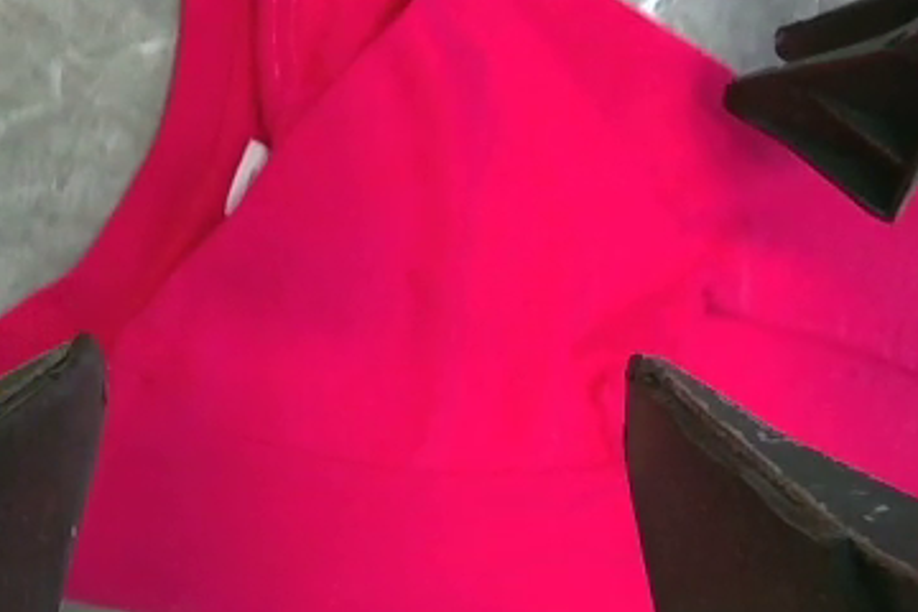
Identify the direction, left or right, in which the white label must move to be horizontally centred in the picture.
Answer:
right
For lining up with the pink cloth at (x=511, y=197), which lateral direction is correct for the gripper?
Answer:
right
